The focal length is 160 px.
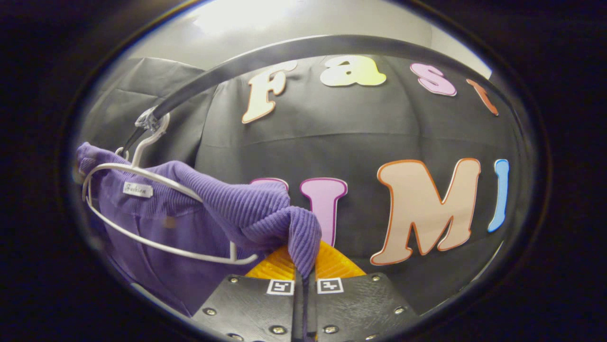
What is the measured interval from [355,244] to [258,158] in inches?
16.45

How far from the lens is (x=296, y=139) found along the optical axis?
1.461ft

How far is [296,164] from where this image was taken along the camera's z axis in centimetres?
43.4

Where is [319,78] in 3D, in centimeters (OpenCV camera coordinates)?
(5.6, -41.9, 46.9)

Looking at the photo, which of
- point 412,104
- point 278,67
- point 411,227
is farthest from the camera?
point 278,67

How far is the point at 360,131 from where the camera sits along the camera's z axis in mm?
372

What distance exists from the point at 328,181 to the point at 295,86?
1.401 feet

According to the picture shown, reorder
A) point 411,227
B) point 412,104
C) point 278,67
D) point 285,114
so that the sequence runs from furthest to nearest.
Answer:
point 278,67 > point 285,114 > point 412,104 > point 411,227

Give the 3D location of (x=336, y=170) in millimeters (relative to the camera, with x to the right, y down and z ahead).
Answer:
(82, -12, 385)

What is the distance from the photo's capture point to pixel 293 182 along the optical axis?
1.416 ft

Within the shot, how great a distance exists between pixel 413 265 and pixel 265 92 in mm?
851

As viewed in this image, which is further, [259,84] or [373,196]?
[259,84]

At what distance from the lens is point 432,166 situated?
0.909 ft

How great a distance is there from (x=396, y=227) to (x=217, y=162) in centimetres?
64.1

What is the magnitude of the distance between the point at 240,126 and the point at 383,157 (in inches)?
21.17

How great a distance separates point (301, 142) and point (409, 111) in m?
0.348

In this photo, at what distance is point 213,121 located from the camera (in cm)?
58.9

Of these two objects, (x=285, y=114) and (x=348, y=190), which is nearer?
(x=348, y=190)

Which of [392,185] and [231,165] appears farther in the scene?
[231,165]

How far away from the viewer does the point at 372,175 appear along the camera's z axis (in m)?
0.343

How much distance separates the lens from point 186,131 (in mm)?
520

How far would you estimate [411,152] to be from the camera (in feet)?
1.002

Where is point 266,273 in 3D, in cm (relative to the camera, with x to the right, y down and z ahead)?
(-2.5, 7.3, 7.6)
